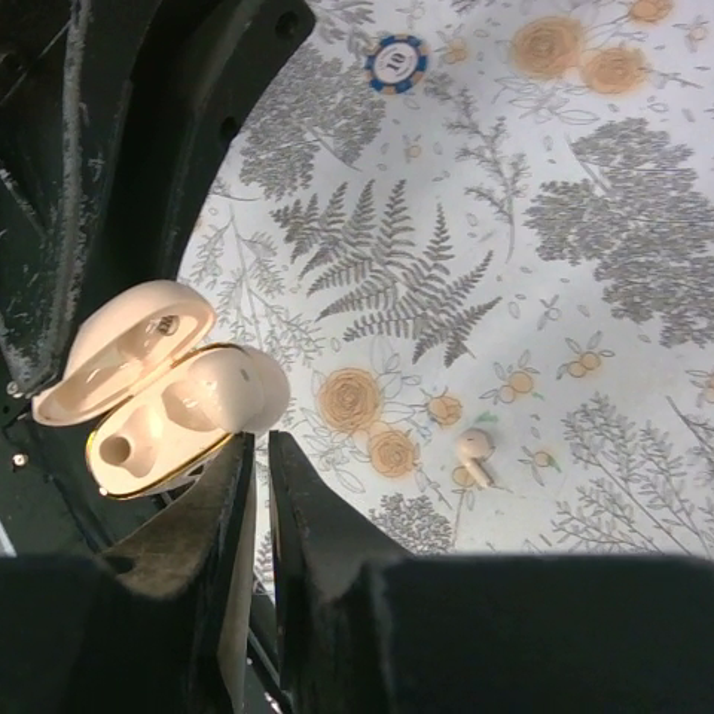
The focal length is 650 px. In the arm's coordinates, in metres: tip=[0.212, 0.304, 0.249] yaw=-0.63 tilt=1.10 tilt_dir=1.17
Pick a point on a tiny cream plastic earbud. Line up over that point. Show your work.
Tiny cream plastic earbud: pixel (475, 446)
Going straight down, the gripper lands at: (437, 464)
Offset right in the image: about 0.022 m
Offset up in the image: about 0.009 m
Image right, in the arm's axes = (cos(yaw), sin(yaw)) = (cos(-0.63), sin(-0.63)) = (0.808, -0.589)
Image up, in the arm's axes = (-sin(yaw), cos(yaw)) = (0.589, 0.808)
Move = offset right * image right + offset up * image up = 0.022 * (0.808, -0.589) + 0.009 * (0.589, 0.808) = (0.023, -0.006) m
New position = tip + move = (0.212, 0.304) + (0.023, -0.006) = (0.235, 0.298) m
Distance to move = sqrt(0.023^2 + (-0.006)^2) = 0.024 m
Lined up before moving (within 0.02 m)? 0.024 >= 0.02, so no
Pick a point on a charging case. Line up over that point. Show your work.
Charging case: pixel (150, 446)
Going straight down, the gripper lands at: (437, 464)
Offset right in the image: about -0.028 m
Offset up in the image: about -0.001 m
Image right, in the arm's axes = (cos(yaw), sin(yaw)) = (cos(-0.63), sin(-0.63)) = (0.808, -0.589)
Image up, in the arm's axes = (-sin(yaw), cos(yaw)) = (0.589, 0.808)
Move = offset right * image right + offset up * image up = -0.028 * (0.808, -0.589) + (-0.001) * (0.589, 0.808) = (-0.023, 0.016) m
New position = tip + move = (0.212, 0.304) + (-0.023, 0.016) = (0.189, 0.320) m
Distance to move = sqrt((-0.023)^2 + 0.016^2) = 0.028 m
Lined up before moving (within 0.02 m)? 0.028 >= 0.02, so no
